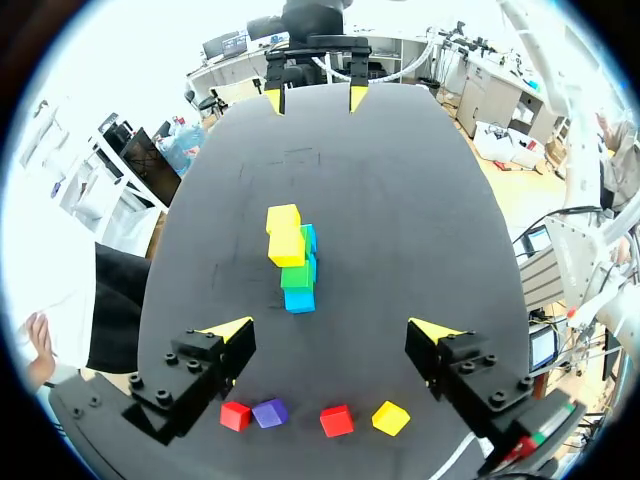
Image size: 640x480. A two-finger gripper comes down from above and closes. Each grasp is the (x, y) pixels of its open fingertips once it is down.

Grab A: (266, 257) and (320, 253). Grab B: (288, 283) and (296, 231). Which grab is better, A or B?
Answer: A

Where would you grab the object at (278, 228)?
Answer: [[269, 263], [317, 255]]

